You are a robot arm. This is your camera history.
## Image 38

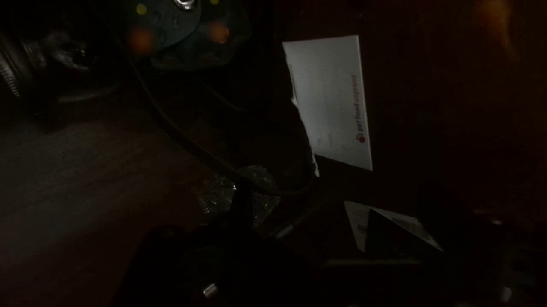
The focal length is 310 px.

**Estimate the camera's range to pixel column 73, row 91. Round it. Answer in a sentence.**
Looking through the camera, pixel column 73, row 91 is about 24cm away.

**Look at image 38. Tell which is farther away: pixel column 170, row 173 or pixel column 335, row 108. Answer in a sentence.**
Comparing pixel column 170, row 173 with pixel column 335, row 108, the object at greater depth is pixel column 170, row 173.

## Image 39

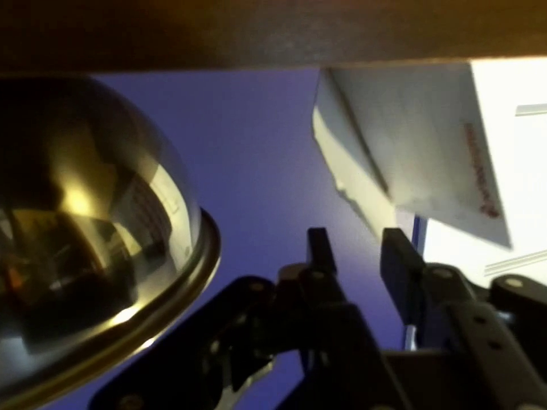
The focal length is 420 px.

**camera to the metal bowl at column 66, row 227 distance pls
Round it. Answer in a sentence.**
The metal bowl at column 66, row 227 appears at a camera distance of 11cm.

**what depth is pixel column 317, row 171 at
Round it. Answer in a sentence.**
The image puts pixel column 317, row 171 at a depth of 57cm.

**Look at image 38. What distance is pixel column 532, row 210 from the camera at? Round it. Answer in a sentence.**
From the look of it, pixel column 532, row 210 is 15cm from the camera.

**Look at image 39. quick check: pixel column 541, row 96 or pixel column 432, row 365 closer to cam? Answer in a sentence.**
Between pixel column 541, row 96 and pixel column 432, row 365, the lens is nearest to pixel column 432, row 365.

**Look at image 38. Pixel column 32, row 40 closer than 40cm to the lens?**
Yep

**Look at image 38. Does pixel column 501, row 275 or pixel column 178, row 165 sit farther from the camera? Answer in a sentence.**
Of pixel column 501, row 275 and pixel column 178, row 165, the more distant from the viewpoint is pixel column 178, row 165.

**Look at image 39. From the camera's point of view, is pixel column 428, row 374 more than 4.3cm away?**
Yep

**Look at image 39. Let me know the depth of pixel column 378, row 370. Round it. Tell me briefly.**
Pixel column 378, row 370 sits 8cm from the camera.

